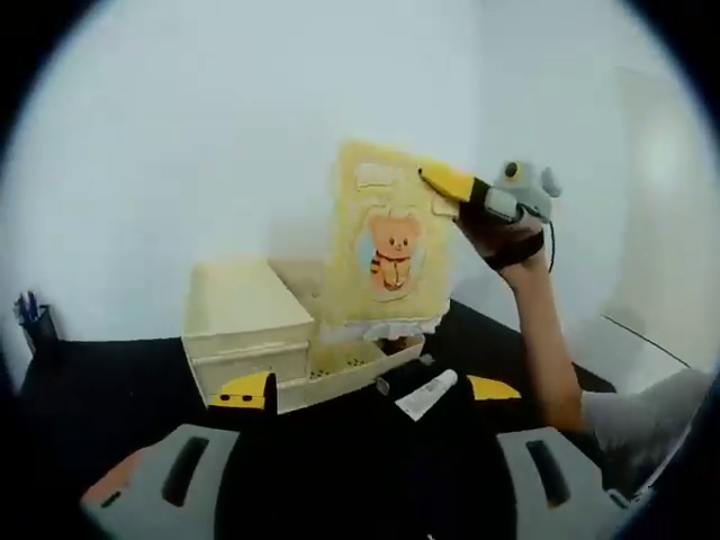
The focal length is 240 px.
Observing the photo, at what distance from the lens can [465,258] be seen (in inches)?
27.76

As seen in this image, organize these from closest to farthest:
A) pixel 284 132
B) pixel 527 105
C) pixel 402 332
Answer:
pixel 402 332
pixel 284 132
pixel 527 105

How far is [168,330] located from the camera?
0.321 meters

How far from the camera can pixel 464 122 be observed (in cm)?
58.1

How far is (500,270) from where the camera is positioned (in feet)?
0.877

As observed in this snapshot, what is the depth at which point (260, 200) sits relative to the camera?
0.367 metres

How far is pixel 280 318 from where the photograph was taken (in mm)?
228

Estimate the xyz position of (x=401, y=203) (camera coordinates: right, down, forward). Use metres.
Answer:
(0.032, -0.059, 0.200)

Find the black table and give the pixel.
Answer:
(102,393)

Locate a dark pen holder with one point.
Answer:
[34, 324]

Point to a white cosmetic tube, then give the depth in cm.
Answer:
(428, 393), 31.9 cm

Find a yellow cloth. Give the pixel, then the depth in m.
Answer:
(388, 241), 0.207 m

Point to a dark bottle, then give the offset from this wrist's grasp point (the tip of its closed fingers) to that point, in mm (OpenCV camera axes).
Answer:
(402, 377), offset (61, 113, 214)

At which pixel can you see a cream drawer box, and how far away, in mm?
(248, 321), 214 mm

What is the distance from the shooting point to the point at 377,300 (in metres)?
0.222

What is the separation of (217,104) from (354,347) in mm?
474

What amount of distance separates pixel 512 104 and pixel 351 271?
27.78 inches

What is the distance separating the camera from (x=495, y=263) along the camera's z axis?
0.876 feet

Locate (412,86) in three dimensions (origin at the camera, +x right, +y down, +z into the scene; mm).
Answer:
(118, -449, 444)

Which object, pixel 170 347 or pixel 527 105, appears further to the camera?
pixel 527 105

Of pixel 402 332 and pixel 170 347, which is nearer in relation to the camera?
pixel 402 332

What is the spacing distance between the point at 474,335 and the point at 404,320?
393mm

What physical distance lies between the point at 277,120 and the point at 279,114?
1.4 cm
